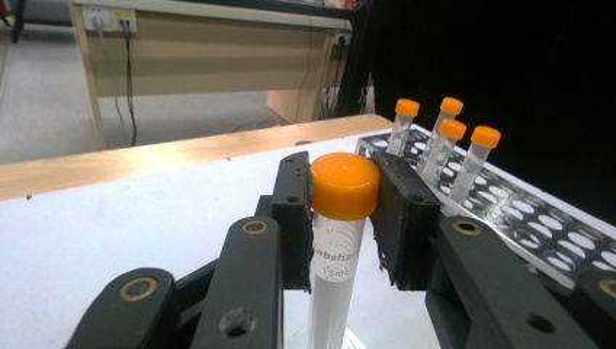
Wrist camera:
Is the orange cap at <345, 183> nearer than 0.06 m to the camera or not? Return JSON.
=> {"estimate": false}
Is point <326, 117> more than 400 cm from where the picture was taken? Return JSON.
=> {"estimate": false}
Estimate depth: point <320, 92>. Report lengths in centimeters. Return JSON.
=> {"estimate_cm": 183.5}
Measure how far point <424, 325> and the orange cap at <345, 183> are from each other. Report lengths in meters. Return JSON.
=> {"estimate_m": 0.218}
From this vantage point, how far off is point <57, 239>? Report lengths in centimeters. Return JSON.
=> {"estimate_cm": 25.6}
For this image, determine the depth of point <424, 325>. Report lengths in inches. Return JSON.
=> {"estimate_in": 9.7}
